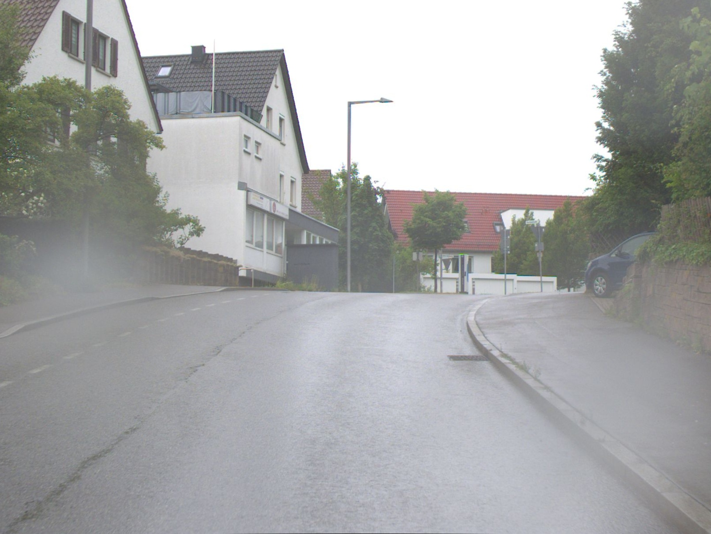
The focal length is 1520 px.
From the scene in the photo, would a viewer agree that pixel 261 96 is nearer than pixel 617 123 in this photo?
No

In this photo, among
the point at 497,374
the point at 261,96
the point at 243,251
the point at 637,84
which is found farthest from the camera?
the point at 261,96

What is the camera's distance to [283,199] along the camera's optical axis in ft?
205

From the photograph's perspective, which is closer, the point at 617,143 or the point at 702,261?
the point at 702,261

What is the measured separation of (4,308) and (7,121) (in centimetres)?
596

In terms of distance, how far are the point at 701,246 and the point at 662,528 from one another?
38.1 ft

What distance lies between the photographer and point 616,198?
137 ft

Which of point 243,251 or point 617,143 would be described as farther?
point 243,251

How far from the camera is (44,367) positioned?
56.6 feet

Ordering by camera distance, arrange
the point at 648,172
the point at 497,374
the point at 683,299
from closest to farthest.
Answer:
the point at 497,374
the point at 683,299
the point at 648,172

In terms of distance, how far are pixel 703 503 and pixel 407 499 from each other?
1.74 metres

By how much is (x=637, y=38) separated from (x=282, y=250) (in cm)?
2541

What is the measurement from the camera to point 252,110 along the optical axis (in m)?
63.1

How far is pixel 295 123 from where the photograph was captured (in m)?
71.2

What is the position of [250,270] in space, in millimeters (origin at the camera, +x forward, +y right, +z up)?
(50966, -3520, -114)

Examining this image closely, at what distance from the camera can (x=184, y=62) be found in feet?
231

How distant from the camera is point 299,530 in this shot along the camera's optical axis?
825cm

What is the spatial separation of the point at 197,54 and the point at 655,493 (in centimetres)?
6343

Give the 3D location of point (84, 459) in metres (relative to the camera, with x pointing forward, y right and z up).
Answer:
(10.39, -1.85, -1.30)

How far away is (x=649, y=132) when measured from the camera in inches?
1500

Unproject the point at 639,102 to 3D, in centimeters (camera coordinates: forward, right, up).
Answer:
(3790, 707, 406)

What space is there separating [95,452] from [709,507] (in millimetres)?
4618

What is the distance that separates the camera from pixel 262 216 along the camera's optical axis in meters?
60.1
